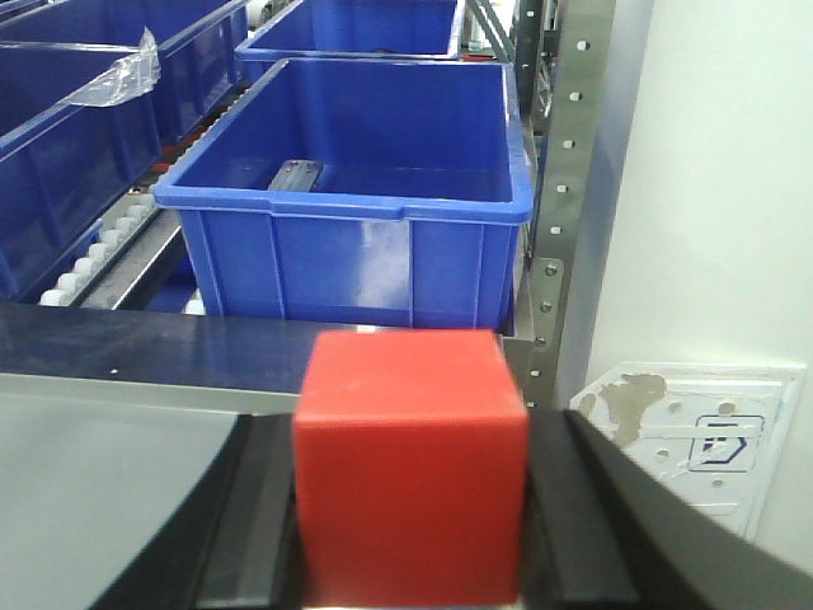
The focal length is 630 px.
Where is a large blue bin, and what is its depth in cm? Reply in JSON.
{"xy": [402, 238], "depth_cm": 58.9}
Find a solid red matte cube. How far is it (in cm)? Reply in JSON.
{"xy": [410, 420], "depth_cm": 8.3}
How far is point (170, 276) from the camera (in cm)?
83.3
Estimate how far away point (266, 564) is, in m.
0.08
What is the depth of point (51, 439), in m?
0.48
